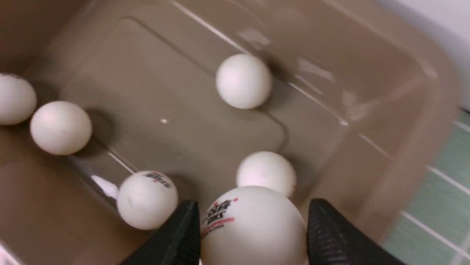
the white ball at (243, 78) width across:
1.7 inches.
